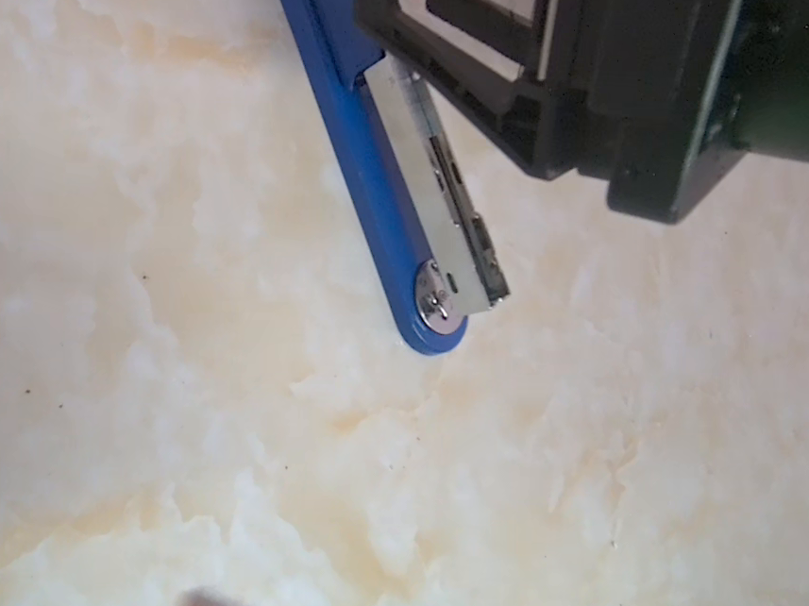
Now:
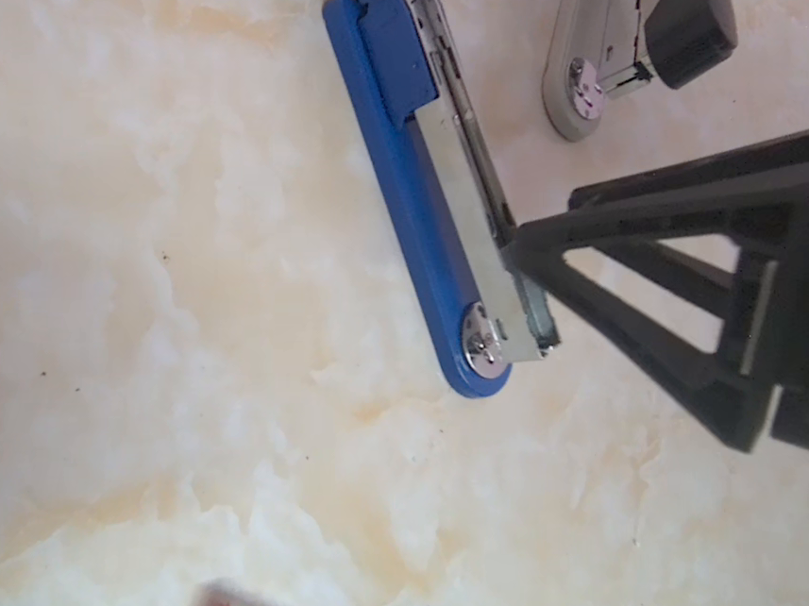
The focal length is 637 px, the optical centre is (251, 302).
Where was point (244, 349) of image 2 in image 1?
[223, 364]
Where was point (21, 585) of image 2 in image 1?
[8, 596]
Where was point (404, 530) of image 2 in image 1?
[383, 535]
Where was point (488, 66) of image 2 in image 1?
hidden
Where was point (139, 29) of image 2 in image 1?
[117, 59]
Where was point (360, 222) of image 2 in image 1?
[335, 238]
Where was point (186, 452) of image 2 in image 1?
[167, 464]
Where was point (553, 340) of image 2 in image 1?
moved
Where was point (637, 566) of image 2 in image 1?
[616, 567]
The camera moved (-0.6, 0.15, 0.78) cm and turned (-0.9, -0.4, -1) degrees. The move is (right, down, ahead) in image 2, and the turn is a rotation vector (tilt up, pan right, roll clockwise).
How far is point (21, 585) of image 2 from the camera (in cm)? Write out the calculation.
In image 1: (8, 596)
Lens distortion: small, but non-square pixels can throw off triangulation
Estimated depth ~ 16.0 cm
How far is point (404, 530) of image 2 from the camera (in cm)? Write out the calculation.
In image 1: (383, 535)
Lens distortion: small, but non-square pixels can throw off triangulation
Estimated depth ~ 22.7 cm
